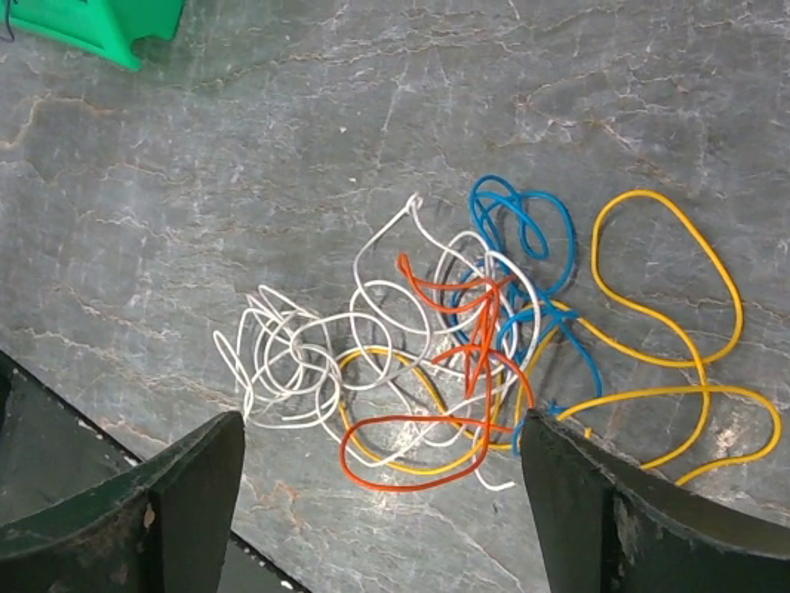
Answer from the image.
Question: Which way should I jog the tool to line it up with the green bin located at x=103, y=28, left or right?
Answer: That's left.

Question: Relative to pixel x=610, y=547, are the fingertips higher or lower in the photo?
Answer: The fingertips are higher in the photo.

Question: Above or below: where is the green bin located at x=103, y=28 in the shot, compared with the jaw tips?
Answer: In the shot, the green bin located at x=103, y=28 is above the jaw tips.

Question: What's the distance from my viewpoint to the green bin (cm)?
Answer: Maybe 29.0 cm.

